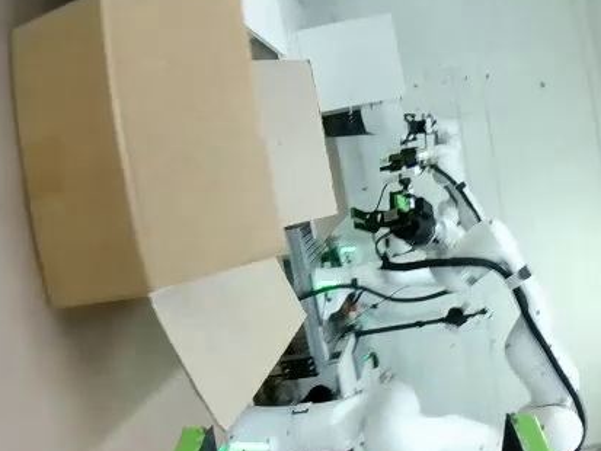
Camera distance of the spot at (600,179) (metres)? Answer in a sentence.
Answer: Along the camera's viewing axis, the spot at (600,179) is 2.883 metres out.
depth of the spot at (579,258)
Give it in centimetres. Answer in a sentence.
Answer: Along the camera's viewing axis, the spot at (579,258) is 300.7 centimetres out.
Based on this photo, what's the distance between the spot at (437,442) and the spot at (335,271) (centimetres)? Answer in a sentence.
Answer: The direct distance between the spot at (437,442) and the spot at (335,271) works out to 117.9 centimetres.
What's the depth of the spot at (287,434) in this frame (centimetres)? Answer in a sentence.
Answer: From where the picture was taken, the spot at (287,434) is about 97.4 centimetres away.
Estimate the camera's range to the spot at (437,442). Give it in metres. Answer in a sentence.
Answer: Relative to the camera, the spot at (437,442) sits at a depth of 0.898 metres.
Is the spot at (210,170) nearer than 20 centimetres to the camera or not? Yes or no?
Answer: no
